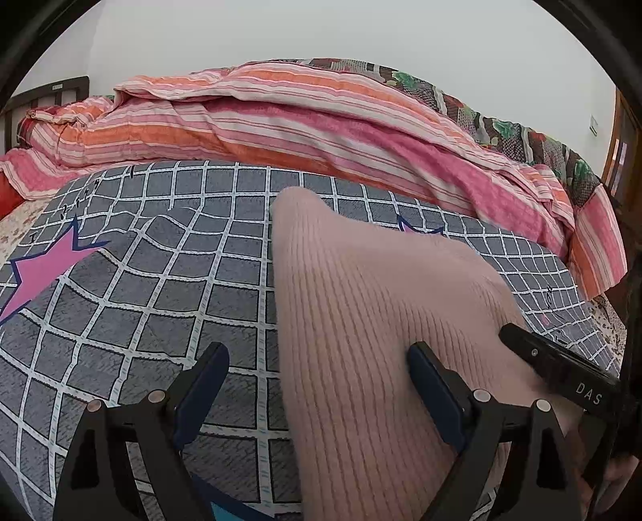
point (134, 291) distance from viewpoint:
15.2cm
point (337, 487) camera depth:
6.6cm
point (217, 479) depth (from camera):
7.6cm
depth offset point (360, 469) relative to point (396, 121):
-23.4cm
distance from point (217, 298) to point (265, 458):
11.6cm
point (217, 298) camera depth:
17.0cm
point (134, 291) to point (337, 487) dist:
18.3cm
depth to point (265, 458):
9.0cm
